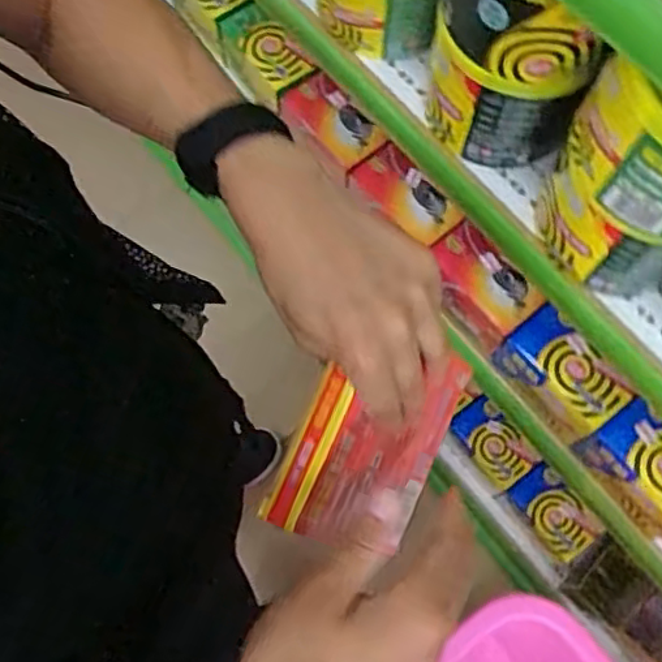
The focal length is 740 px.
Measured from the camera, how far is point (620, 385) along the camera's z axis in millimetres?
801

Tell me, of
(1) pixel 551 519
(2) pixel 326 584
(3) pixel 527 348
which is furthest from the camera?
(1) pixel 551 519

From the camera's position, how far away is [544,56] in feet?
1.635

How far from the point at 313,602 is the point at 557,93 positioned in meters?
0.399

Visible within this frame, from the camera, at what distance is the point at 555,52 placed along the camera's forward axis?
49.4cm

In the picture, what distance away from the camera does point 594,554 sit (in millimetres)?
1203

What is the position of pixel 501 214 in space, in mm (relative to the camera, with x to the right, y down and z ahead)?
(145, -100, 629)

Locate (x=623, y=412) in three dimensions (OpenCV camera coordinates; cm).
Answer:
(31.0, 8.6, 78.6)

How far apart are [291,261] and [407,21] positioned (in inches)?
13.95

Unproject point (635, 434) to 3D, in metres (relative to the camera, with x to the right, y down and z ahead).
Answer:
(0.319, 0.108, 0.778)

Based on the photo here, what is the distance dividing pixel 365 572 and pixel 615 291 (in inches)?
14.51

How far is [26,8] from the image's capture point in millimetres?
377

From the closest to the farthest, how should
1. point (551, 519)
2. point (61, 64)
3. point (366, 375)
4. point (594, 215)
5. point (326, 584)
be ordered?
point (326, 584), point (366, 375), point (61, 64), point (594, 215), point (551, 519)

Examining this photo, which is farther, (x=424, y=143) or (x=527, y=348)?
(x=527, y=348)

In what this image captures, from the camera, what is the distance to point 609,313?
1.943ft

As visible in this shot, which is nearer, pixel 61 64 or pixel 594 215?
pixel 61 64

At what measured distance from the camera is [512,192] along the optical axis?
0.635 meters

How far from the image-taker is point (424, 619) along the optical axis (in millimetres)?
316

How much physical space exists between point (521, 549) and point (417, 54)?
864 mm

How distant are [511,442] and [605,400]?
0.391m

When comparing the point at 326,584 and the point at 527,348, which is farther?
the point at 527,348

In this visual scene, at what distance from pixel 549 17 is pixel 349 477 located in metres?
0.312

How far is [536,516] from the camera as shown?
1.157 metres
